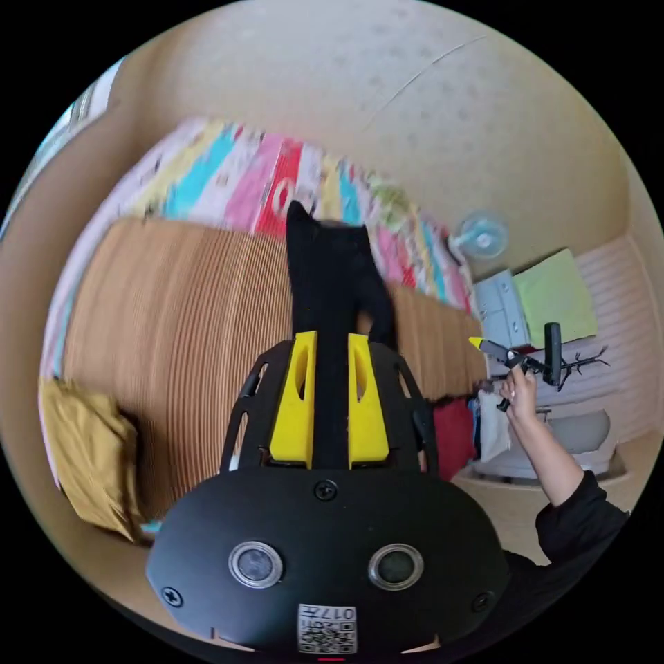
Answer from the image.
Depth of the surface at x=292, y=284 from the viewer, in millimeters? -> About 496 millimeters.
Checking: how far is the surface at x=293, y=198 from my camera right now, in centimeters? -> I'd say 53.0 centimeters.
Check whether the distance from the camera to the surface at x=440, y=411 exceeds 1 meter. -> No
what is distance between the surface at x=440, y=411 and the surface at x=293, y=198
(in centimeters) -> About 93.3 centimeters apart.
